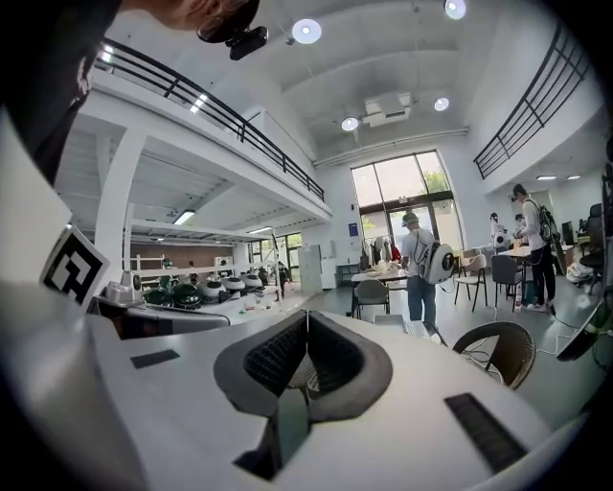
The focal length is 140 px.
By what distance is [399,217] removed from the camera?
4508 mm

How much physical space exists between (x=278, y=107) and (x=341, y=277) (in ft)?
19.241

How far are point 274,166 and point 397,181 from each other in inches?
177.26

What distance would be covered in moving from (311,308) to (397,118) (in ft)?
20.778

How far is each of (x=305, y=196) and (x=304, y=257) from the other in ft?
8.517

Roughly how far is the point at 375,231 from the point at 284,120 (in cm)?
471.6

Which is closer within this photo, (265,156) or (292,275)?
(265,156)

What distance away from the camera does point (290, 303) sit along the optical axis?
4.028m

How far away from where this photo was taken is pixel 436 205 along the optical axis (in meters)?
3.928

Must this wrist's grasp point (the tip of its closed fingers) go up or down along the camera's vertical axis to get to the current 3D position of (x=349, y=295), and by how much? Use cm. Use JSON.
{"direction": "down", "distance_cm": 143.2}

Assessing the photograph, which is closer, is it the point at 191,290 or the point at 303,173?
the point at 191,290

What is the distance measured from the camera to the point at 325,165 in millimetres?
5524

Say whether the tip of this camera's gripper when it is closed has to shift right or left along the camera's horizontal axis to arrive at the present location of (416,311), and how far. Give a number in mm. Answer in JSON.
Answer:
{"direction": "right", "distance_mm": 1411}

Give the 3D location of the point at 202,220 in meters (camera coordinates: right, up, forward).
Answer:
(-3.222, 0.654, 3.851)

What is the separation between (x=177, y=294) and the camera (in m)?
1.161

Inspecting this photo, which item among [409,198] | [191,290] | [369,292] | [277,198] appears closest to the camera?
[191,290]

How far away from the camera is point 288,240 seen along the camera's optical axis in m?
6.409

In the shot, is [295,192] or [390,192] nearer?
[295,192]

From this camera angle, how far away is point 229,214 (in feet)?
12.740

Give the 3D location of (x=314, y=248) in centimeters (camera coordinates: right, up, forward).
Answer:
(24.7, -27.0, 527.7)

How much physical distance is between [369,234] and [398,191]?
1.917 metres

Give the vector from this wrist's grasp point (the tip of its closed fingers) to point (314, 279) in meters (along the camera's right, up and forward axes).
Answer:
(0.252, -1.327, 5.042)

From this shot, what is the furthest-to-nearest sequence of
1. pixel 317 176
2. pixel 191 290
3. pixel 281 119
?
pixel 317 176 > pixel 281 119 > pixel 191 290

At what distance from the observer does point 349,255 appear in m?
5.043

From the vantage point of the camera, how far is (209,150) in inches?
55.11

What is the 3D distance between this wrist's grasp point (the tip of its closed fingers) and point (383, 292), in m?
2.011

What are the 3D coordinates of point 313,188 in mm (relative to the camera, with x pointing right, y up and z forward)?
(206, 1891, 4993)
